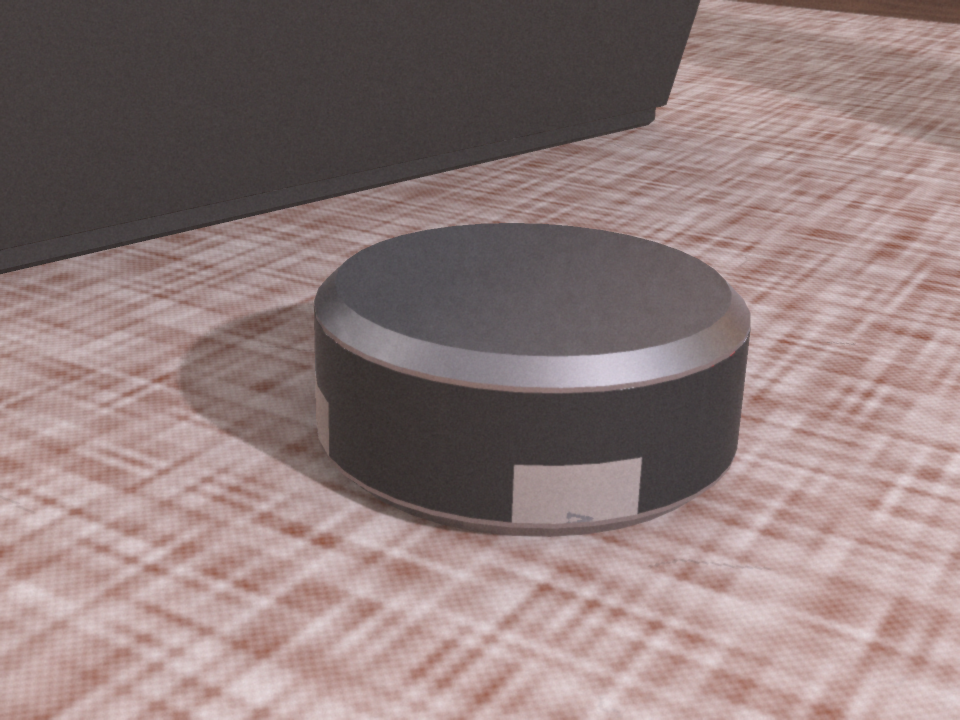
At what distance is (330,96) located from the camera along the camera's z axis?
1.355 feet

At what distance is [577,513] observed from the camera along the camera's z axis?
0.237 meters

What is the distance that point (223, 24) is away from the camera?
14.54 inches

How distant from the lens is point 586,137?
522 millimetres

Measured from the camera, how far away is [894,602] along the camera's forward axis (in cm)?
22.6

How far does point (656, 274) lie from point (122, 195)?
17.5 cm

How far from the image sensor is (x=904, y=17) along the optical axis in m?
2.840

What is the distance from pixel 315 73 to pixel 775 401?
18.1 centimetres

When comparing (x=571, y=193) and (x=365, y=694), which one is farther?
(x=571, y=193)

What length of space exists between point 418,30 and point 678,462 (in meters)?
0.226

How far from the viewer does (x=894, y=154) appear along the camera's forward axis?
51.5 cm

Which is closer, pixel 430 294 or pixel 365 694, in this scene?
pixel 365 694

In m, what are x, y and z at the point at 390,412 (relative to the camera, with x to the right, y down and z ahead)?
(-0.016, 0.009, 0.238)

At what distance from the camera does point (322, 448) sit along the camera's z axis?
0.865 feet

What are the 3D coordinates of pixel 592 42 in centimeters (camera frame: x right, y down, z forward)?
(4.1, -11.5, 49.1)

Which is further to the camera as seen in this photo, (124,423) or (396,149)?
(396,149)

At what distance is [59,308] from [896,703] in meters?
0.228
